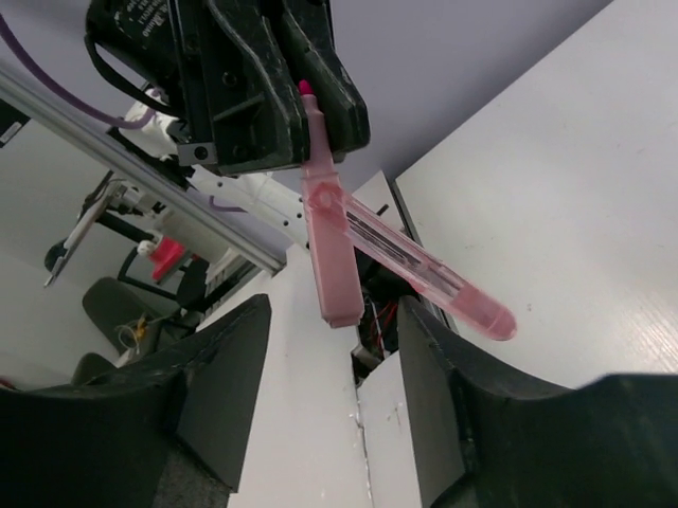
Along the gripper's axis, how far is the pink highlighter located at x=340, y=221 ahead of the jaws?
0.3in
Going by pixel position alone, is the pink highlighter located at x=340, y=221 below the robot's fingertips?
no
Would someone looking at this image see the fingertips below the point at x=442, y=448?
no
